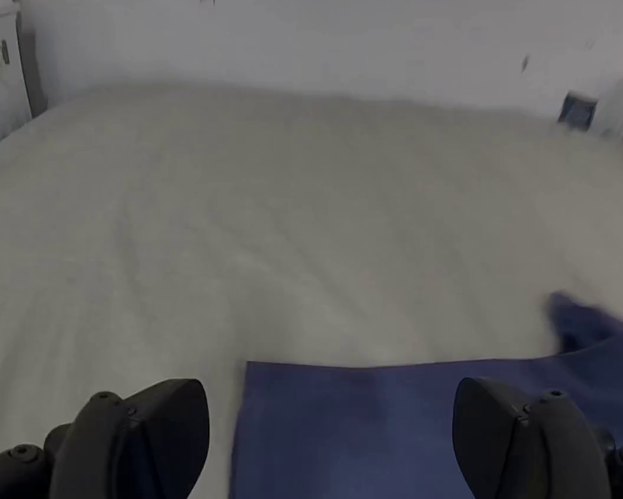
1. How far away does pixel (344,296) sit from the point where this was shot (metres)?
0.287m.
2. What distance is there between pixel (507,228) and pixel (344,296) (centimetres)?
25.1cm.
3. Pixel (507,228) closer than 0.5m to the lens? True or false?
True.
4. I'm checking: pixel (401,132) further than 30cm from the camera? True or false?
True.
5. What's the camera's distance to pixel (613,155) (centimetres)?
70.7cm.
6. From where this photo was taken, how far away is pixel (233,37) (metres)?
0.792m.
